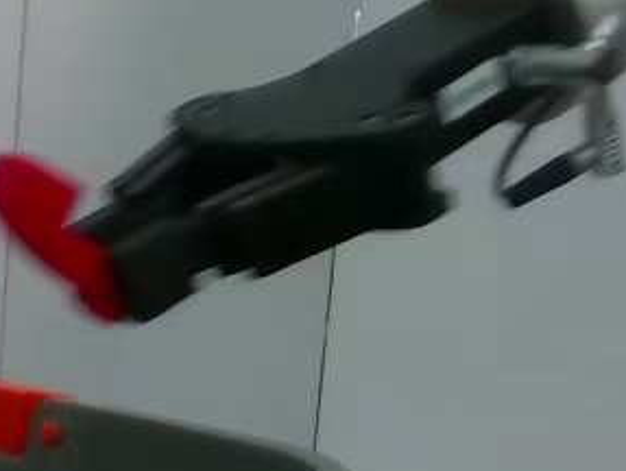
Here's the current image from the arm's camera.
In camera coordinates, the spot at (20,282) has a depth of 26.3 in.
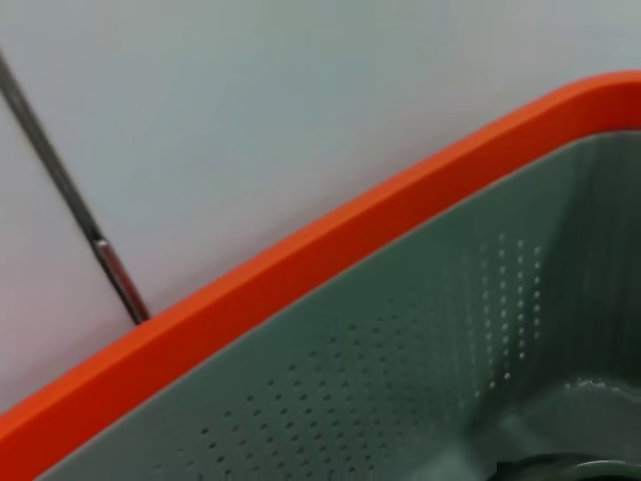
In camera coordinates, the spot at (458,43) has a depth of 9.5 in.
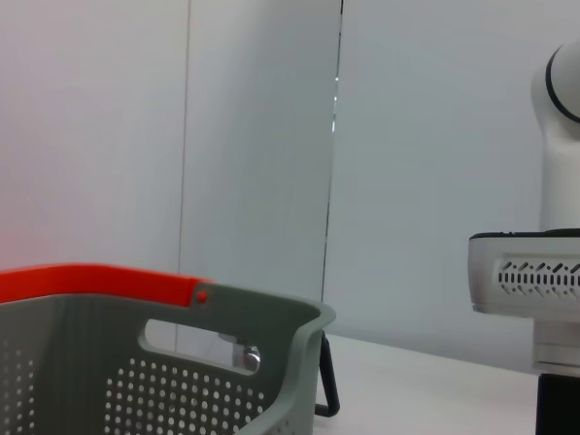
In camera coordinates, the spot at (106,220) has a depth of 22.1 in.
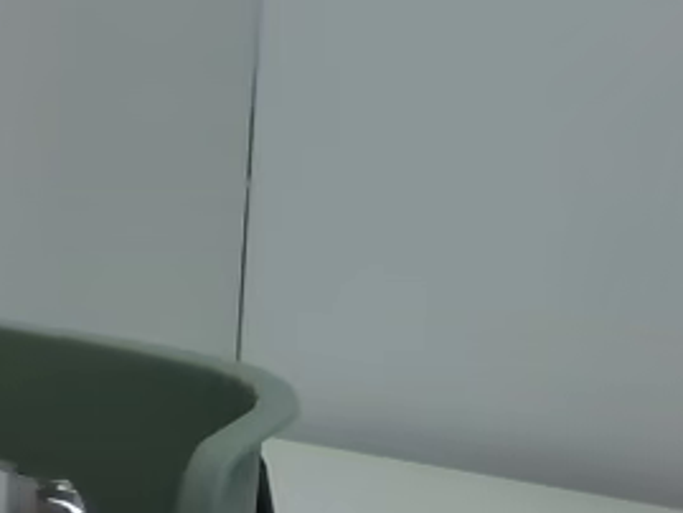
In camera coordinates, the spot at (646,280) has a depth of 36.6 in.
